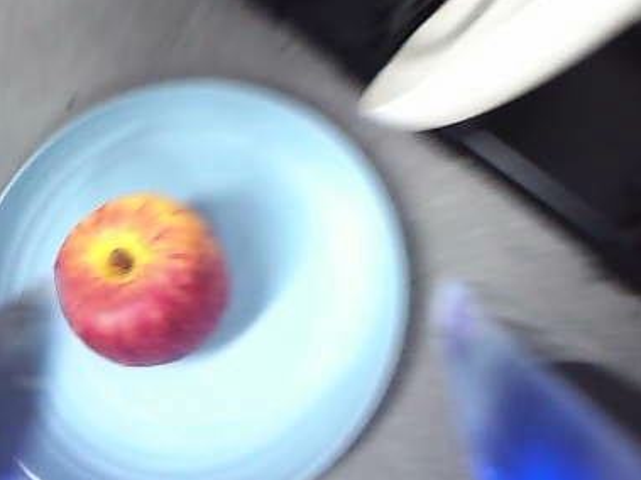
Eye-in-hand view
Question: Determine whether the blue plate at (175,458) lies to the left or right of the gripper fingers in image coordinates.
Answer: Left

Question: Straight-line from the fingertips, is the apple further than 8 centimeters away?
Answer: Yes

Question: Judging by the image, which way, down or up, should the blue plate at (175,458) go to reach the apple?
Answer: Up

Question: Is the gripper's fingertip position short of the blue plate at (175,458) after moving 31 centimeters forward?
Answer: No

